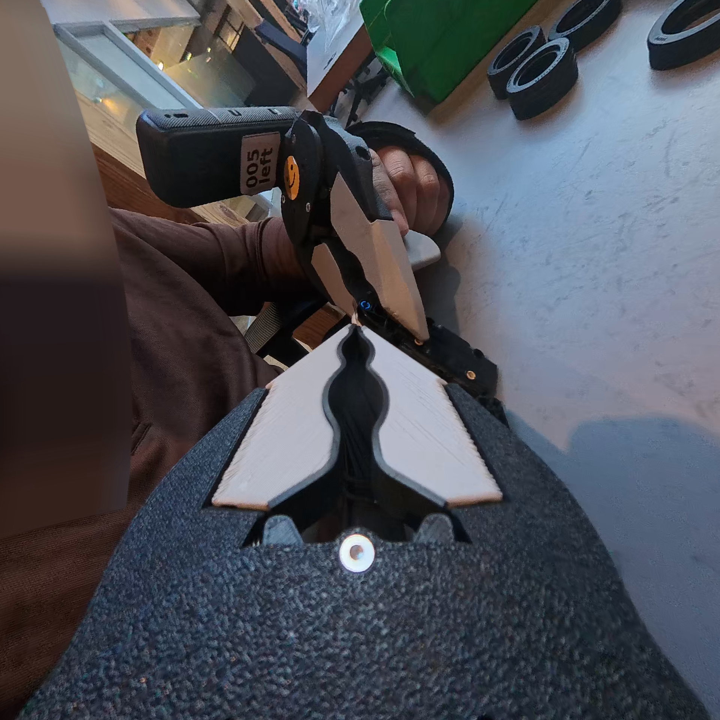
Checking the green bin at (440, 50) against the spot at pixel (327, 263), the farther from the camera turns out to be the green bin at (440, 50).
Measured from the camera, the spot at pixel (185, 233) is 14 in away.
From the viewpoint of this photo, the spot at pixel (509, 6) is 12 in away.
